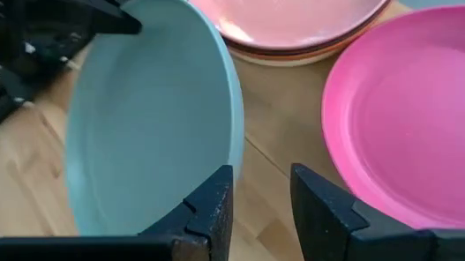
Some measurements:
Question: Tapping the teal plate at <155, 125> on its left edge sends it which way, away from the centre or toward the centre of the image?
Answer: toward the centre

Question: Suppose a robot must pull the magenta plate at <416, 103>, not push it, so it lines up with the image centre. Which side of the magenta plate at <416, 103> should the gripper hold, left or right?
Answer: left

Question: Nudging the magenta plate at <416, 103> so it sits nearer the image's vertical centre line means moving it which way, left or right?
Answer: left

